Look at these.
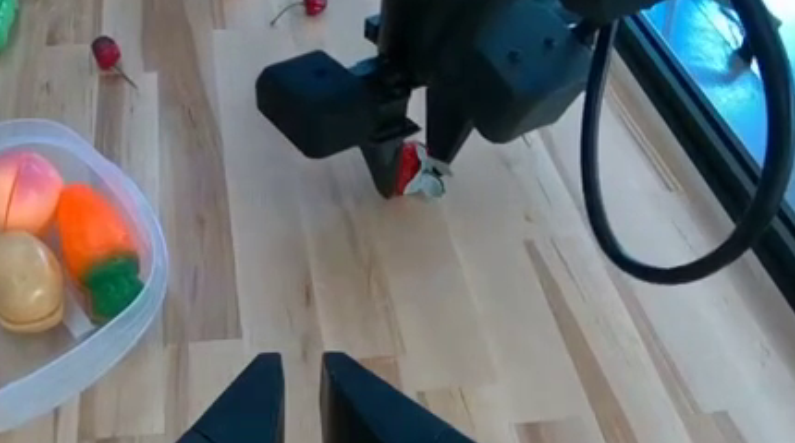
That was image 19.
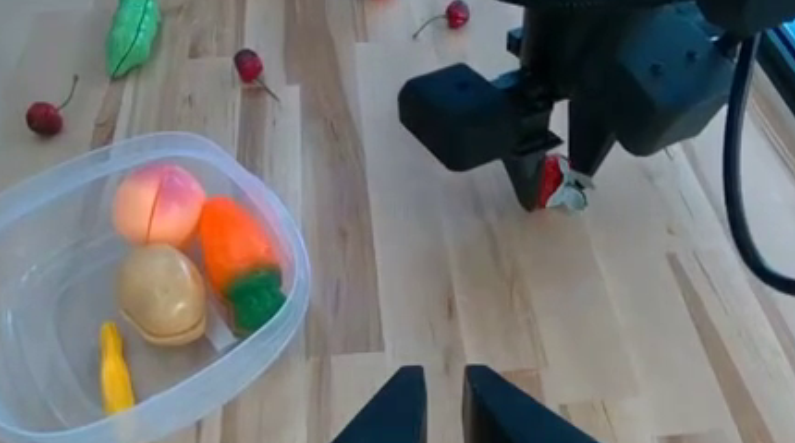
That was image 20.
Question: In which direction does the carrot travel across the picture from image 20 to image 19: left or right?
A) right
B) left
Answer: B

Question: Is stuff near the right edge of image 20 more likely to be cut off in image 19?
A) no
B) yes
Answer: A

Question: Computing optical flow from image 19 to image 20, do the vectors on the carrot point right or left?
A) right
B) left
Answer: A

